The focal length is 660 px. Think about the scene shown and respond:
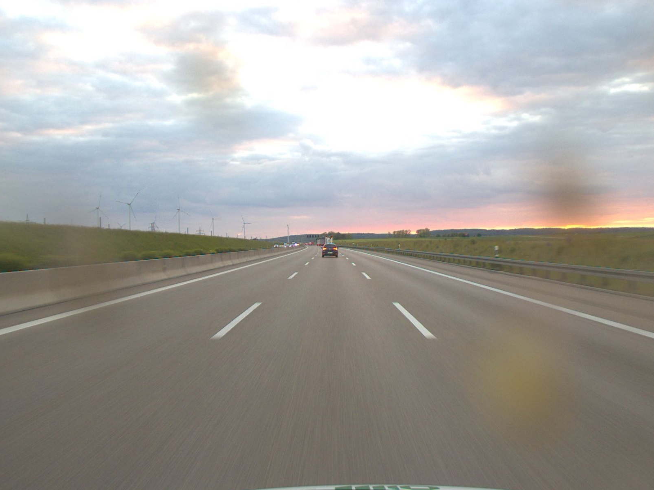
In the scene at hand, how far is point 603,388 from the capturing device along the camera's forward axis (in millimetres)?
6866

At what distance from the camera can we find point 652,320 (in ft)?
42.0

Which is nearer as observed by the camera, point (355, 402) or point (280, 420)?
point (280, 420)

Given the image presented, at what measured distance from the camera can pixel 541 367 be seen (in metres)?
8.03

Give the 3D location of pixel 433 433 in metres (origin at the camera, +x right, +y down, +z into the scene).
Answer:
(0.85, 1.44, 5.25)

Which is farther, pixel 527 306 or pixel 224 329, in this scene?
pixel 527 306

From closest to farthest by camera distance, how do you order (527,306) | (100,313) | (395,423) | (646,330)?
(395,423) → (646,330) → (100,313) → (527,306)

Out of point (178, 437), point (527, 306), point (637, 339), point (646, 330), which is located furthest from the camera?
point (527, 306)

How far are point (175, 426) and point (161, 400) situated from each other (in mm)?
939

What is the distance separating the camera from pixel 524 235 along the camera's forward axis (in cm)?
4583

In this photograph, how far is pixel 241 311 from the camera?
47.3ft

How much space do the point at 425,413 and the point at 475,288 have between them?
16.2 meters

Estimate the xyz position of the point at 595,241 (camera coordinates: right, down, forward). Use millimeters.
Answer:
(13039, -181, 31541)

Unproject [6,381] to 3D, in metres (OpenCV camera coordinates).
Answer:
(-3.47, 1.41, 7.30)

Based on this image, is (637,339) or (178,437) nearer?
(178,437)

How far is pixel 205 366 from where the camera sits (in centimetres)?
817

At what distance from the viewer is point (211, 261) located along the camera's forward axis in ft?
122

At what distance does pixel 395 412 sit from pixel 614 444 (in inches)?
72.6

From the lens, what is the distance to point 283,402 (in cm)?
629

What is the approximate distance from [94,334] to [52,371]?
3037mm

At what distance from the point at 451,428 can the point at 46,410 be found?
362 cm

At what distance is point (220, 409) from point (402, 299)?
11643mm

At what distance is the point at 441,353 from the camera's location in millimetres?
9036
